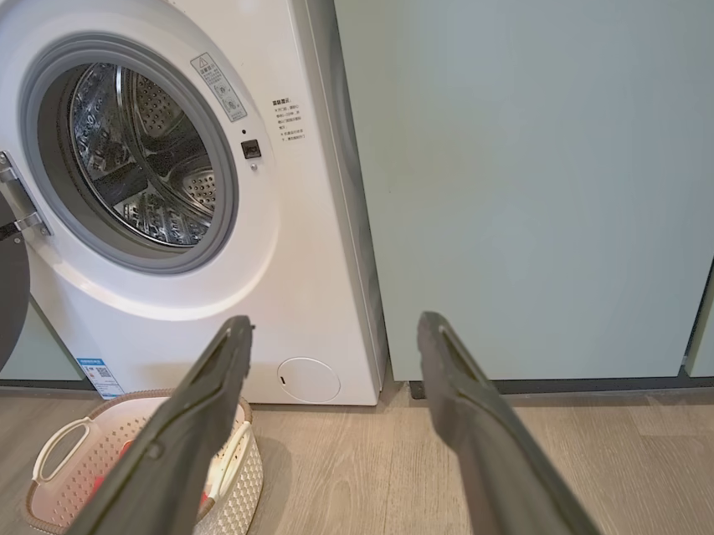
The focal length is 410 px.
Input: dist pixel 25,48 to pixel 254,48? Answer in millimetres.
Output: 319 millimetres
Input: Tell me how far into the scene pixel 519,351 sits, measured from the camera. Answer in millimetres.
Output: 611 millimetres
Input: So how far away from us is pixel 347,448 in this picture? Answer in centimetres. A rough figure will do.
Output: 67 centimetres
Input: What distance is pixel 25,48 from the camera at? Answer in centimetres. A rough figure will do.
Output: 48 centimetres
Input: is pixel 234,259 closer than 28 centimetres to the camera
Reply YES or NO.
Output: NO
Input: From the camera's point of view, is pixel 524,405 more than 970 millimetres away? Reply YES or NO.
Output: NO
